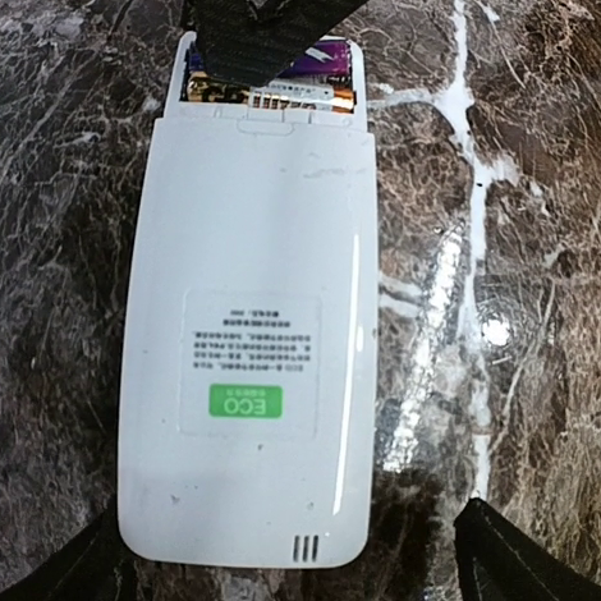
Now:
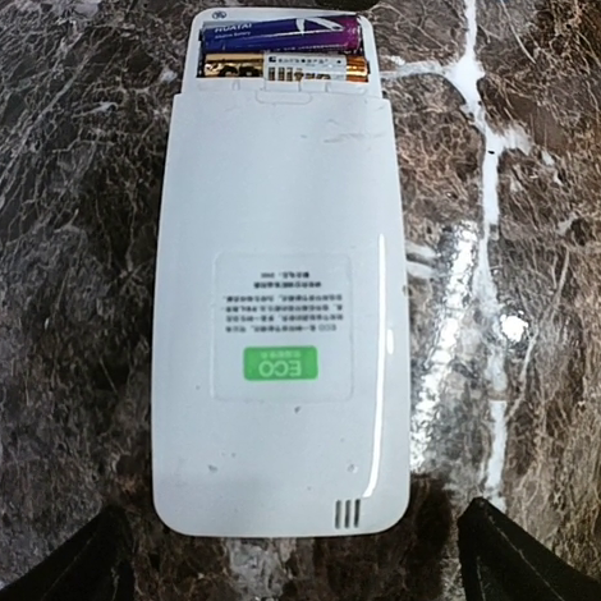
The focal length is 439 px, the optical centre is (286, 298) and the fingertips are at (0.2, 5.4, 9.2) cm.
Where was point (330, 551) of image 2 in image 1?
[318, 582]
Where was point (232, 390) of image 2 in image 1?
[197, 425]
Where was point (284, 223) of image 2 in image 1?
[256, 261]
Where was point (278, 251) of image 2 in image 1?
[248, 288]
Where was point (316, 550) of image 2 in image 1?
[304, 581]
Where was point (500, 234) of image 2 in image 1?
[487, 269]
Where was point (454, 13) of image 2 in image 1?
[444, 37]
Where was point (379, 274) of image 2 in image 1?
[349, 316]
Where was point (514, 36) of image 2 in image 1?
[505, 60]
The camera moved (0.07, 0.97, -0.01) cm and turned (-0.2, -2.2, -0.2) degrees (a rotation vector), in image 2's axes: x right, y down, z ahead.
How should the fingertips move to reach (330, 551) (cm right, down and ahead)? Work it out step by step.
Same point in image 1: (318, 582)
Lens distortion: too large to triangulate
Estimated depth ≈ 9.7 cm
Right of the camera ≈ 1.1 cm
Down from the camera ≈ 6.4 cm
From the fingertips = (right, down, depth) - fingertips = (1.1, 6.4, 9.7) - (0.2, 5.4, 9.2) = (0.9, 1.0, 0.5) cm
Between the fingers? maybe
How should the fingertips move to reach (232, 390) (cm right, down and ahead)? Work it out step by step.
Same point in image 1: (197, 425)
Lens distortion: too large to triangulate
Estimated depth ≈ 8.6 cm
Right of the camera = (x - centre x) × depth / focal length = (232 - 286) × 8.6 / 439 = -1.1 cm
Down from the camera = (y - centre y) × depth / focal length = (390 - 298) × 8.6 / 439 = 1.8 cm
From the fingertips = (right, down, depth) - fingertips = (-1.1, 1.8, 8.6) - (0.2, 5.4, 9.2) = (-1.3, -3.6, -0.6) cm
Between the fingers? no
